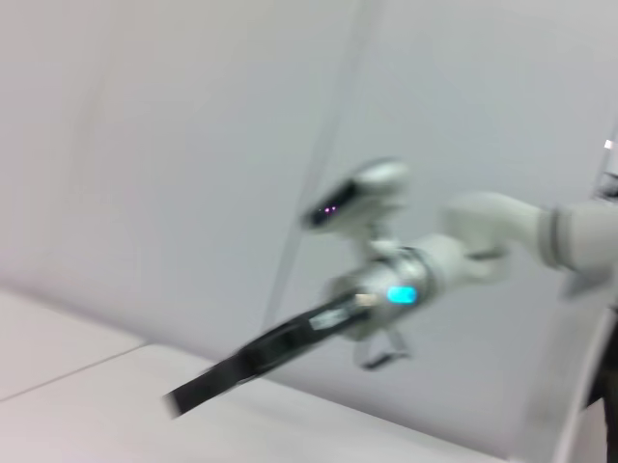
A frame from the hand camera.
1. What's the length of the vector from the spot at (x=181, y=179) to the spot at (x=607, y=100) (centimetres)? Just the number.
62.7
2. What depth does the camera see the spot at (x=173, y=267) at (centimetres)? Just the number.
92.9
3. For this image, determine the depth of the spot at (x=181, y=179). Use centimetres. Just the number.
92.6
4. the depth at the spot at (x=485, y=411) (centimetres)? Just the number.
84.6
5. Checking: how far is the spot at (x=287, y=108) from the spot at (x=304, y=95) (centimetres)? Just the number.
3.3
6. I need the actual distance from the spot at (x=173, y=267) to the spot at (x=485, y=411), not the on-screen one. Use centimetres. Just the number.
51.2
